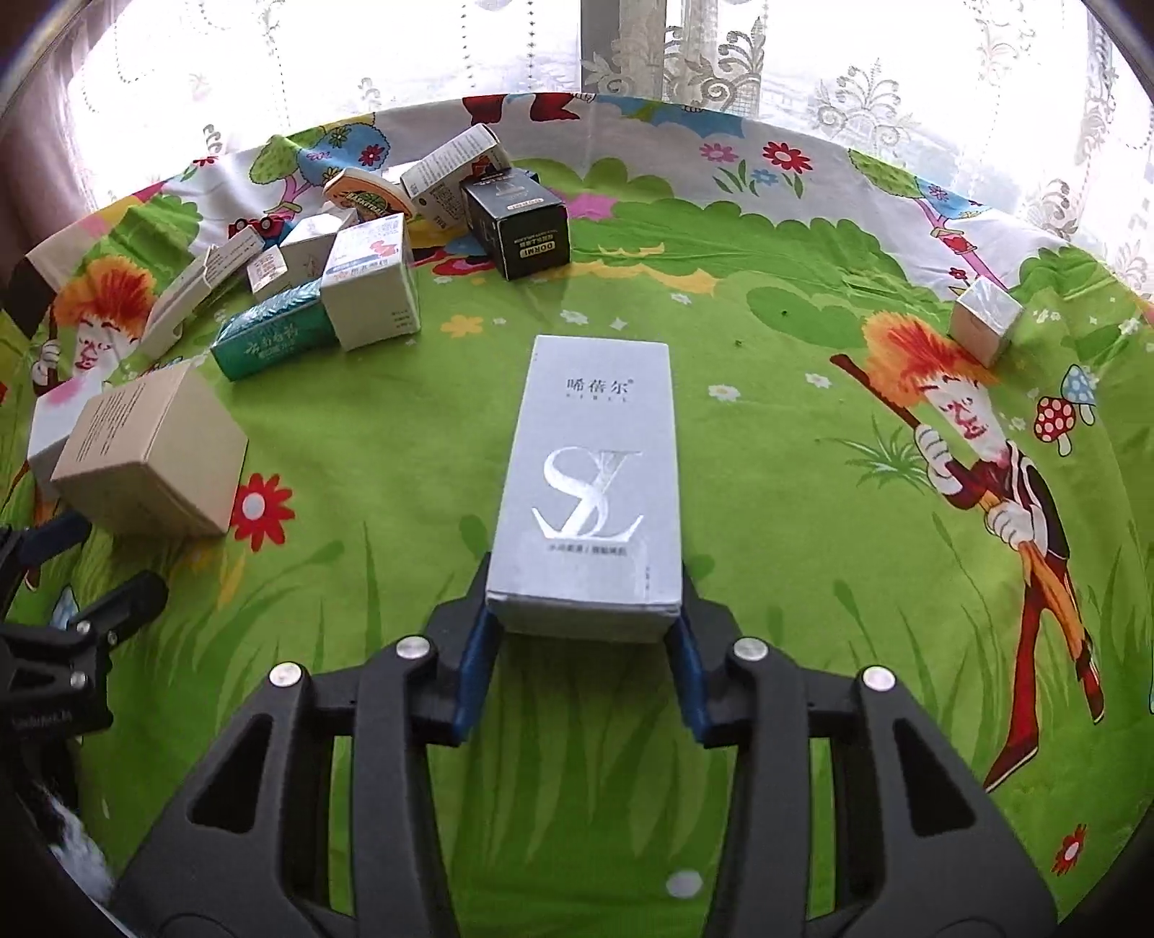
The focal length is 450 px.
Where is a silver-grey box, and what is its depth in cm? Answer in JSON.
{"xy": [586, 545], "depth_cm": 9.5}
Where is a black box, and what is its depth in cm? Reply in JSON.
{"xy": [518, 219], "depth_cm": 20.1}
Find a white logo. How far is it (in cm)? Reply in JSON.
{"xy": [606, 460], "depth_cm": 11.0}
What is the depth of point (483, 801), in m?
0.09
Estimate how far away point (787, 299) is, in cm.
22.1
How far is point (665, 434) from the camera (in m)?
0.12
